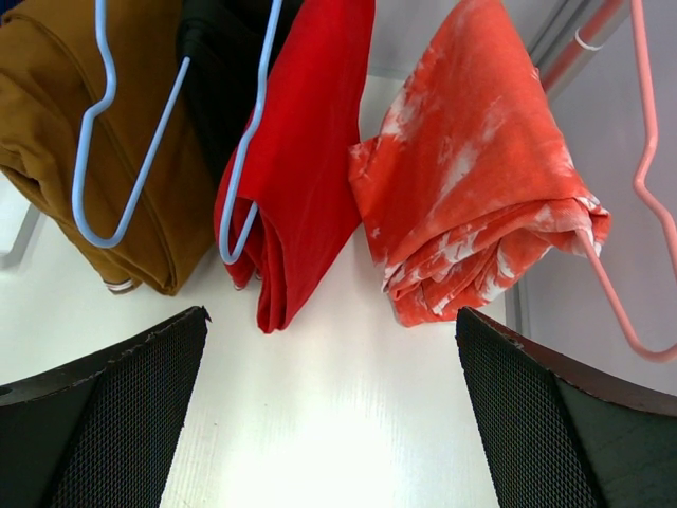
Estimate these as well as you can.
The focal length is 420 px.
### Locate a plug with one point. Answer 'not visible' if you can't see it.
not visible

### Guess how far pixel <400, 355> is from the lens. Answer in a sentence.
Pixel <400, 355> has a depth from the camera of 47.3 cm.

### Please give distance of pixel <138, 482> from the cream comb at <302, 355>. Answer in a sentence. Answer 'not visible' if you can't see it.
not visible

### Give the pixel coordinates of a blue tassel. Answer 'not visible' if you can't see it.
not visible

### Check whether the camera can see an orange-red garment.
Yes.

